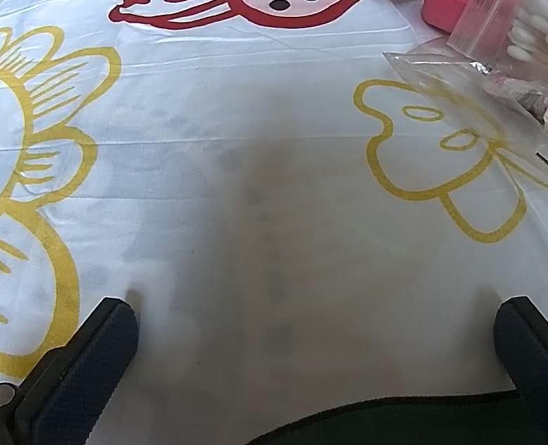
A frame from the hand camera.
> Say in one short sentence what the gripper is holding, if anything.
The gripper isn't holding anything.
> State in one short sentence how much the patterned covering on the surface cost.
I can't tell its cost from the photo.
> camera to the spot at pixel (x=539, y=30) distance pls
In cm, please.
11.9 cm
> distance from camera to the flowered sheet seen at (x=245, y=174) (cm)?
14.2 cm
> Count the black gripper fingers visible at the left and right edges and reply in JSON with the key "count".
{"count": 2}
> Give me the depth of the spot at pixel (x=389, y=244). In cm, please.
12.4 cm
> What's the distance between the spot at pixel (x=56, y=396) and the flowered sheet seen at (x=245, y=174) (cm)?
9.1 cm
